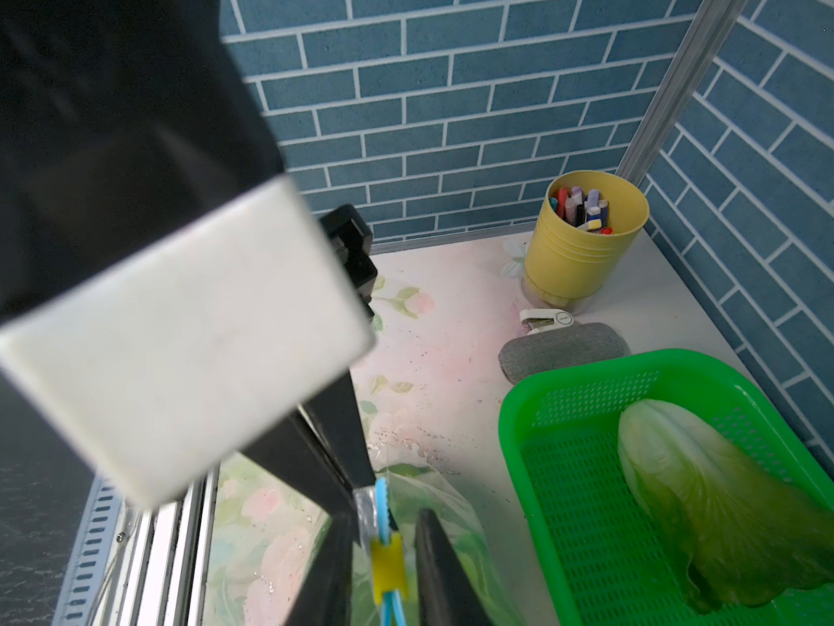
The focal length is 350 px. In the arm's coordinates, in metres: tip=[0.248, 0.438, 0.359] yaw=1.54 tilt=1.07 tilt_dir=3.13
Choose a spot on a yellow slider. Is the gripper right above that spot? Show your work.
Yellow slider: pixel (388, 568)
Going straight down, the gripper lands at: (387, 572)
Gap right in the image ≈ 0.003 m
Gap up in the image ≈ -0.010 m
Image right, in the arm's axes = (cos(yaw), sin(yaw)) = (cos(1.54), sin(1.54)) = (0.031, 1.000)
Image up, in the arm's axes = (-sin(yaw), cos(yaw)) = (-1.000, 0.031)
Move = gap right × image right + gap up × image up = 0.003 × (0.031, 1.000) + (-0.010) × (-1.000, 0.031) = (0.010, 0.003) m
Goal = tip + move = (0.248, 0.438) + (0.010, 0.003) = (0.258, 0.441) m
Length of the move = √(0.010² + 0.003²) = 0.010 m
Lined up (within 0.02 m)? 0.010 < 0.02, so yes
